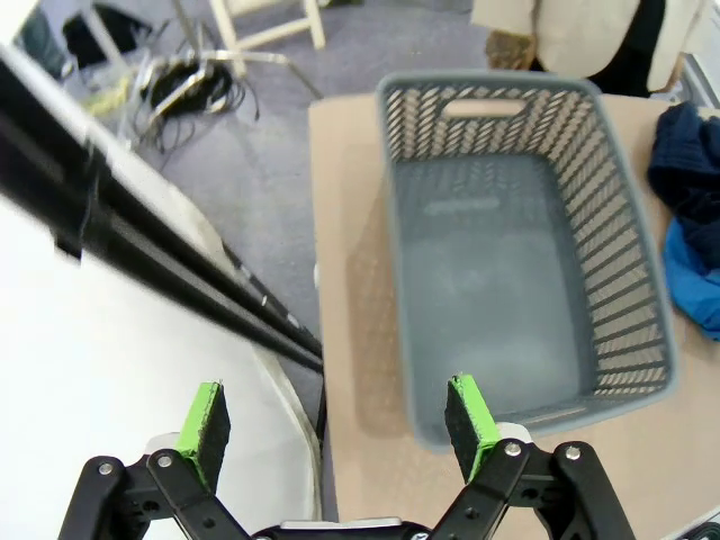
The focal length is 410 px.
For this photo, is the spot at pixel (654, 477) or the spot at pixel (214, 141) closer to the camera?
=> spot at pixel (654, 477)
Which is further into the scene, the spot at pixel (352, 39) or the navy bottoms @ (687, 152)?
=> spot at pixel (352, 39)
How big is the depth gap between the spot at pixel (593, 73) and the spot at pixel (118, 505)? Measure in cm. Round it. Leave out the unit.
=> 51
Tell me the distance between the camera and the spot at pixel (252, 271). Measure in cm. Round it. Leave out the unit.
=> 136
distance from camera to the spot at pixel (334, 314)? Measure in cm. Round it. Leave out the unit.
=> 40
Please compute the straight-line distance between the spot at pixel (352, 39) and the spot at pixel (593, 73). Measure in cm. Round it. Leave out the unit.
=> 138
